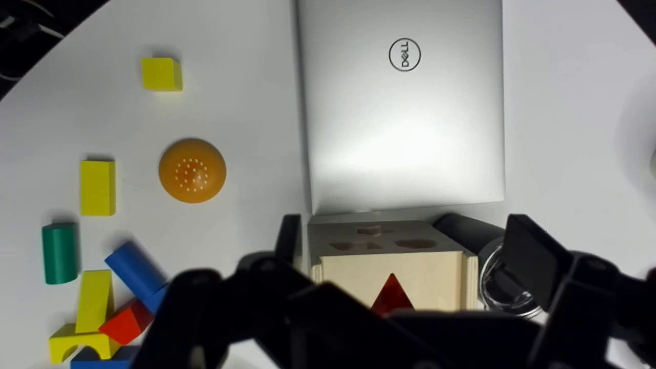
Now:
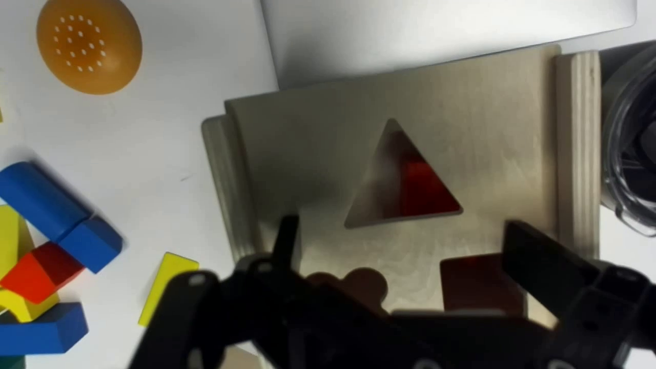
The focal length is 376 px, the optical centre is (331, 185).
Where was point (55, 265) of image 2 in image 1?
[140, 316]
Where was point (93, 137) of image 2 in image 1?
[178, 229]
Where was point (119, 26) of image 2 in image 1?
[217, 166]
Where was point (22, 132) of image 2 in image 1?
[128, 221]
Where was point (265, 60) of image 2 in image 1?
[301, 193]
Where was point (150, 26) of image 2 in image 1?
[233, 166]
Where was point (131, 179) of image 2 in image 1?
[198, 258]
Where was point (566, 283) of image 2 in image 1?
on the gripper
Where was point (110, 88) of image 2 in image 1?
[201, 201]
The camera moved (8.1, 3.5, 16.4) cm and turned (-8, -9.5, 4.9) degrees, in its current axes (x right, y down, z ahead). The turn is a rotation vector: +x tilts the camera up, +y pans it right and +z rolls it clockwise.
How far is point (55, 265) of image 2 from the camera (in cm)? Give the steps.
Same point in image 1: (140, 316)
Lens distortion: small
Without the rotation = (140, 316) rotated by (8, 9.5, -4.9) degrees = (227, 265)
Shift in x = 227 - 55 = 172 px
Pixels from centre = 227 - 331 = -104 px
Depth = (focal length * move right - pixels from centre * move ahead) / shift = (376 * 8.1 - (-104) * 16.4) / 172 = (3045.6 - (-1705.6)) / 172 = 4751.2 / 172 = 27.6 cm
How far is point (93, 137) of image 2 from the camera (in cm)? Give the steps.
Same point in image 1: (178, 229)
Lens distortion: small
Without the rotation = (178, 229) rotated by (8, 9.5, -4.9) degrees = (249, 185)
Shift in x = 249 - 93 = 156 px
Pixels from centre = 249 - 331 = -82 px
Depth = (focal length * move right - pixels from centre * move ahead) / shift = (376 * 8.1 - (-82) * 16.4) / 156 = (3045.6 - (-1344.8)) / 156 = 4390.4 / 156 = 28.1 cm
